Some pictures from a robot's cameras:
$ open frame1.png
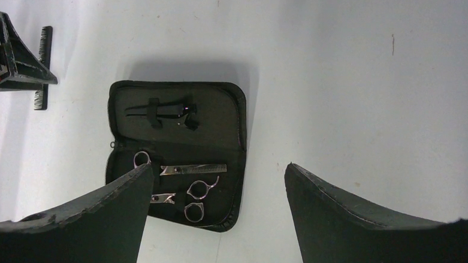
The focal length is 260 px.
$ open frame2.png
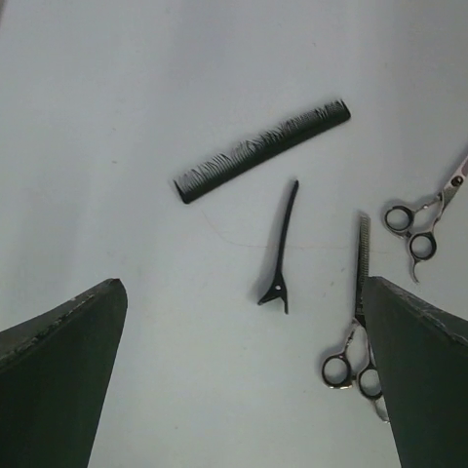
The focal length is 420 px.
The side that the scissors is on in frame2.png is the right.
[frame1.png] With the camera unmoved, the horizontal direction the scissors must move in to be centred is right.
